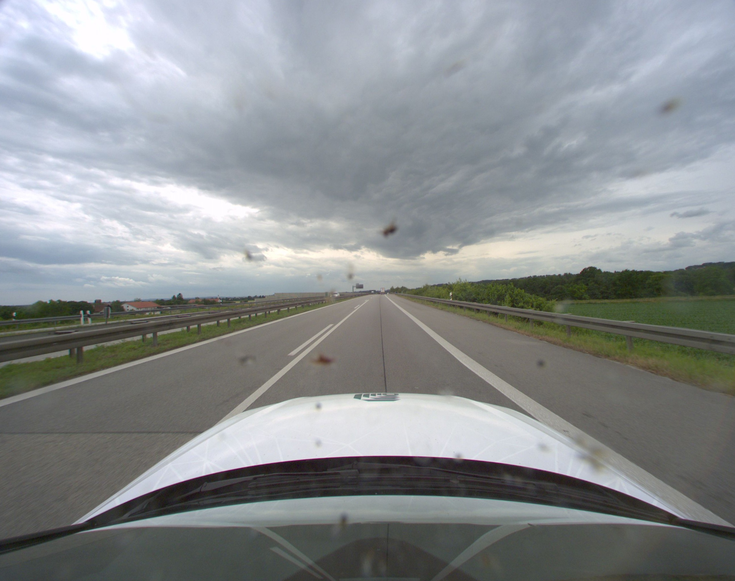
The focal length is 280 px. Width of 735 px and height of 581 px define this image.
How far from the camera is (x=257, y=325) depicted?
12.9m

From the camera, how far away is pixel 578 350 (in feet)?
21.6

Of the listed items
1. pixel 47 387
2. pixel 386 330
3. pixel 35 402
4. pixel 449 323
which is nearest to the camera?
pixel 35 402

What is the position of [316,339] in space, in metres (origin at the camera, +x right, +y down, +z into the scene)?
(-1.78, 1.58, 8.79)

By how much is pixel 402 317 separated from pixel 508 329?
6562mm

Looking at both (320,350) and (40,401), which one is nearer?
(40,401)

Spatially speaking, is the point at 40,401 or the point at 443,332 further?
the point at 443,332

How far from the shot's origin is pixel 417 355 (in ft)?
21.4

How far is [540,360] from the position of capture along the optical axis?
583 cm

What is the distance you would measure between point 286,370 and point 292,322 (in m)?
8.89

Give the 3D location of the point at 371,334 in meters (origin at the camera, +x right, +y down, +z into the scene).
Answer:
(-0.03, 1.58, 9.74)

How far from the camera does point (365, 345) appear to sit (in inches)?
301

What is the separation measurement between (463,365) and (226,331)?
929cm

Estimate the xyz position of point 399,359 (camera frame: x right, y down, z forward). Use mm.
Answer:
(607, 1536, 6102)

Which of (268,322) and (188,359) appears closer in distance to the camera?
(188,359)

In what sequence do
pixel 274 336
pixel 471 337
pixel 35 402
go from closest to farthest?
pixel 35 402
pixel 471 337
pixel 274 336

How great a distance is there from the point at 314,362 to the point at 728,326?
8476cm

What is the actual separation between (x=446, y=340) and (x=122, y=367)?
25.8 ft

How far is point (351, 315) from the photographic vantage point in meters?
17.2

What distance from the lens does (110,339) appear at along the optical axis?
20.8 feet

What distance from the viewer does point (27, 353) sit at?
483cm

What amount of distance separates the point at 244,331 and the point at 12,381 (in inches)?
246

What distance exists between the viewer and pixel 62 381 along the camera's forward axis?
486 cm
